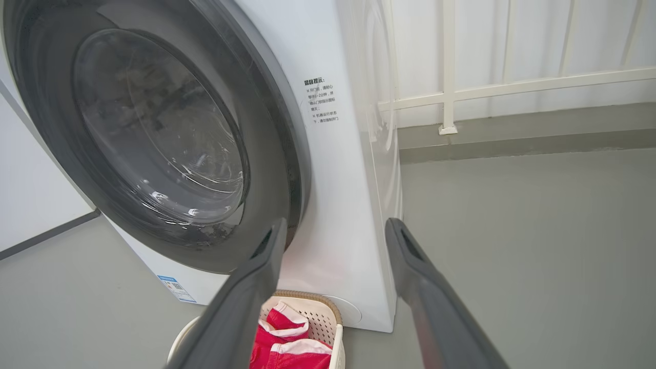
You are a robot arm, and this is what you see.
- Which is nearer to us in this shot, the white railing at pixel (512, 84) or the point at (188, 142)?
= point at (188, 142)
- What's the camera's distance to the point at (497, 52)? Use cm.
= 96.4
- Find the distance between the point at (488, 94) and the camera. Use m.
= 1.020
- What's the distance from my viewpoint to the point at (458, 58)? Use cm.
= 101.8
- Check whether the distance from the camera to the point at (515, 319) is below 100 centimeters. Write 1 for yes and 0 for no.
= 1
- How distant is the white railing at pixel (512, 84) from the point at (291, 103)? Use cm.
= 109.4
